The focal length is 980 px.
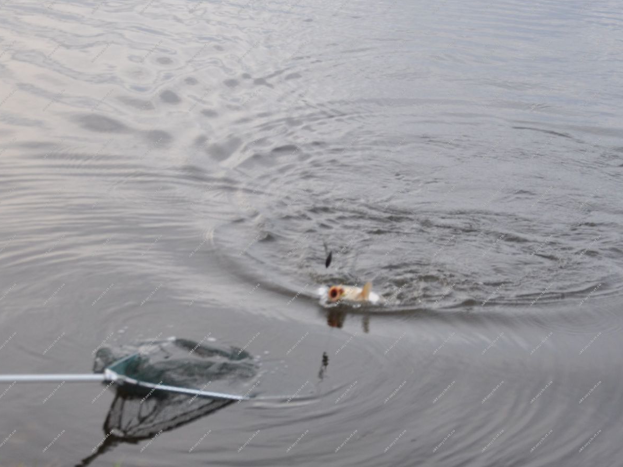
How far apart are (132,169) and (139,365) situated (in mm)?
4408

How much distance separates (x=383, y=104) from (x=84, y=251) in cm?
521

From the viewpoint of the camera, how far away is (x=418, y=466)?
6.32m

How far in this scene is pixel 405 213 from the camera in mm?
9717

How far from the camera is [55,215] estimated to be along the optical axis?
9495 millimetres

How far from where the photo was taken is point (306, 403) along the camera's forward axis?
22.5 ft

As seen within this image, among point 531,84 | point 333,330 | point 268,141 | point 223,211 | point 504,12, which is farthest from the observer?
point 504,12

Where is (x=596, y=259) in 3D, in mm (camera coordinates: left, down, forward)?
(-2626, 237, 9019)

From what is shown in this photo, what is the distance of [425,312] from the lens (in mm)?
8138

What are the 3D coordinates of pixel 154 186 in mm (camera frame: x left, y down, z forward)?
(1634, -494, 10249)

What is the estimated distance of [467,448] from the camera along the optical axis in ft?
21.5

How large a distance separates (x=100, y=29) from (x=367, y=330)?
912cm

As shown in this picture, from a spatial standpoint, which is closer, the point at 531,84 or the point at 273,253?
the point at 273,253

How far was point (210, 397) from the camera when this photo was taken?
672 cm

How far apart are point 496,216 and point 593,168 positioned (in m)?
1.83

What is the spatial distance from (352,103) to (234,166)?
2574 millimetres

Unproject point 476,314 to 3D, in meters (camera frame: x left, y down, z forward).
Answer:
(-1.36, 0.67, 8.14)

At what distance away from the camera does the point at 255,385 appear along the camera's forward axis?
6.98 meters

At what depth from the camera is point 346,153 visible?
11088mm

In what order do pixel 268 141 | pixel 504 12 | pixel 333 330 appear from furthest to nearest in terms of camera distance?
pixel 504 12
pixel 268 141
pixel 333 330

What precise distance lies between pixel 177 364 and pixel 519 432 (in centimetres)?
238

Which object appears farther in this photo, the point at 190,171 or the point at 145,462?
the point at 190,171

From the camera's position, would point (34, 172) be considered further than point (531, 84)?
No
